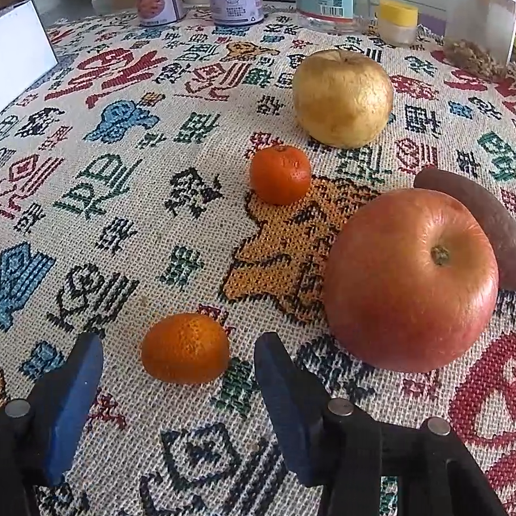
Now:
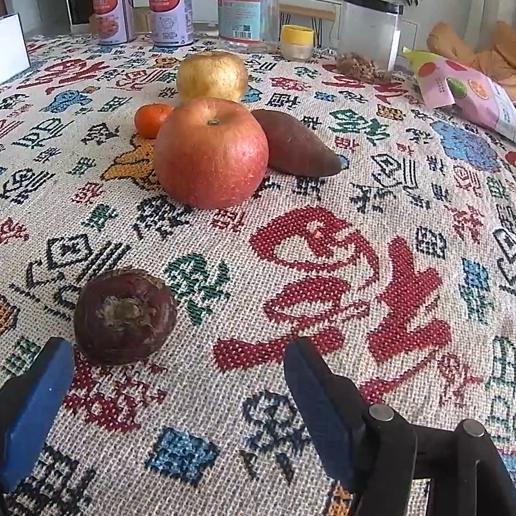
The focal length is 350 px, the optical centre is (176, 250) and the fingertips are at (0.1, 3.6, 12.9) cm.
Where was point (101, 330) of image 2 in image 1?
out of view
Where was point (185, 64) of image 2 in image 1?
[306, 71]
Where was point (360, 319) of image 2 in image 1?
out of view
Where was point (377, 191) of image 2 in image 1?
out of view
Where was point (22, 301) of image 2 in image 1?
out of view
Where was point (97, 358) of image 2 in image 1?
out of view
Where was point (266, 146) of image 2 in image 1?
[493, 280]
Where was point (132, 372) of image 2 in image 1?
out of view
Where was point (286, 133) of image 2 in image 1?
[495, 229]
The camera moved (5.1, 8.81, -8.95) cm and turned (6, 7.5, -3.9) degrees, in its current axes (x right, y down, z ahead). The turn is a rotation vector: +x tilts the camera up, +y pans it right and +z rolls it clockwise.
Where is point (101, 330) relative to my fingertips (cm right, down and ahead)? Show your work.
Match in image 1: out of view, so can't triangulate
Estimated depth: about 13.5 cm
Right of the camera: about -3.0 cm
Down from the camera: about 3.2 cm
From the fingertips = (right, down, depth) - fingertips = (-3.0, 3.2, 13.5) - (0.1, 3.6, 12.9) = (-3.1, -0.4, 0.6) cm
Between the fingers? maybe
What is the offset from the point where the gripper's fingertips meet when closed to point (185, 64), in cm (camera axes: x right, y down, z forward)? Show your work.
Match in image 1: (306, 71)
Lens distortion: too large to triangulate
Estimated depth: about 27.7 cm
Right of the camera: about 0.8 cm
Down from the camera: about -16.4 cm
From the fingertips = (right, down, depth) - fingertips = (0.8, -16.4, 27.7) - (0.1, 3.6, 12.9) = (0.7, -20.0, 14.8) cm
Between the fingers? no
